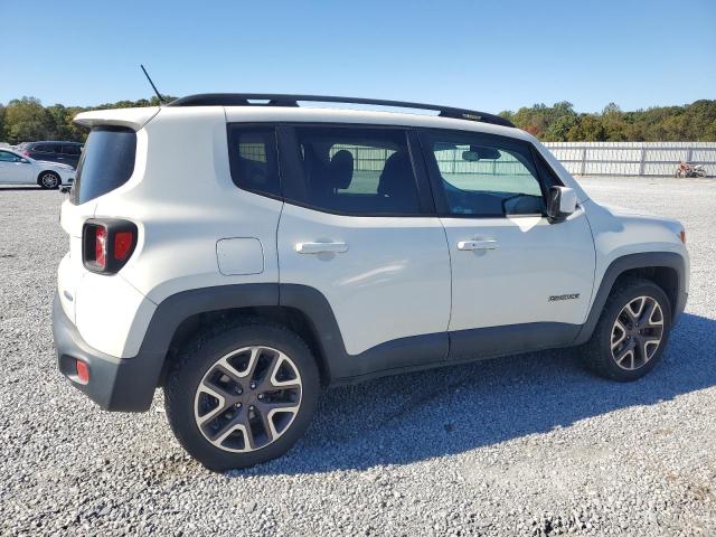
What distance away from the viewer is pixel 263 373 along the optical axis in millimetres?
2877

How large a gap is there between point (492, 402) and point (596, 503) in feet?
3.67

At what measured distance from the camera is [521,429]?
3.32 meters

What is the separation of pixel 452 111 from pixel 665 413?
7.72 ft

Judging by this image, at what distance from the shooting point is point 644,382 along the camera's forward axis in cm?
404

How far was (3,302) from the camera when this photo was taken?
5.79 m

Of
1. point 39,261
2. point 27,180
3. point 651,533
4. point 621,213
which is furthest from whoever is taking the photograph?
point 27,180

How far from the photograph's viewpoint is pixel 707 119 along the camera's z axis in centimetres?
5581

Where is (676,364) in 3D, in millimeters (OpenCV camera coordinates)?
(2505, 753, 4363)

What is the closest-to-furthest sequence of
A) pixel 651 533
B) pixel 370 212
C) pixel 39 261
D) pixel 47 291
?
pixel 651 533 < pixel 370 212 < pixel 47 291 < pixel 39 261

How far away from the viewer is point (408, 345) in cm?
317

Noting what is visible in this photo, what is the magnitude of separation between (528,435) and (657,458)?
26.3 inches

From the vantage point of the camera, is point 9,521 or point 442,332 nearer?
point 9,521

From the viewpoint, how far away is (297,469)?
9.51 ft

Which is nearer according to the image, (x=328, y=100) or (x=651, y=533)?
(x=651, y=533)

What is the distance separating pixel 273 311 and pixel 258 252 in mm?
412

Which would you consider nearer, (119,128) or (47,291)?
(119,128)

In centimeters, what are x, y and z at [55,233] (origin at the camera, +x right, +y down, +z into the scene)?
(-566, -66, 1038)

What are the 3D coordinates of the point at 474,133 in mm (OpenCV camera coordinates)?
(739, -852, 3502)

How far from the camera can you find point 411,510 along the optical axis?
101 inches

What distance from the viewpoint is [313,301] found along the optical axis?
111 inches

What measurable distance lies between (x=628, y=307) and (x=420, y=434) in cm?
185

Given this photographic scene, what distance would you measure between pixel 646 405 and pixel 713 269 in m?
5.16
